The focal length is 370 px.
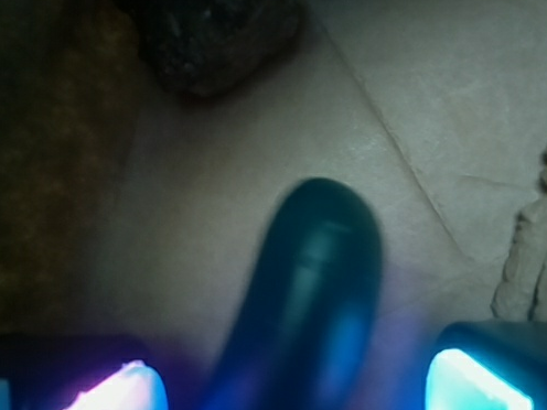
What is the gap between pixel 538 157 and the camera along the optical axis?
0.229 ft

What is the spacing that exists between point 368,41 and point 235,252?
0.06 metres

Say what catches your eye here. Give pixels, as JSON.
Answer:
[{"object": "plastic pickle", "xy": [315, 292]}]

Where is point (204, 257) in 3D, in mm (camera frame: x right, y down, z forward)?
(-16, 12, 84)

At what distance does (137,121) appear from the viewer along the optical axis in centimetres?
8.8

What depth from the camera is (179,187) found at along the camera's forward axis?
0.09m

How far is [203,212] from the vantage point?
0.09m

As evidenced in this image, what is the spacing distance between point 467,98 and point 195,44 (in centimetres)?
5.6

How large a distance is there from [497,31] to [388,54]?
0.02m

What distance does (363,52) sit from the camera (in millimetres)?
80

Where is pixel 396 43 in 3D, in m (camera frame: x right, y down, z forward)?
(0.026, -0.035, 0.079)

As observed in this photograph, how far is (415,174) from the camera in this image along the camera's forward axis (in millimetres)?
75

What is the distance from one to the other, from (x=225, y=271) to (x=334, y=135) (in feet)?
0.13

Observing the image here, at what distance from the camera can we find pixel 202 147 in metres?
0.09

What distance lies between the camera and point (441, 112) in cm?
7.5
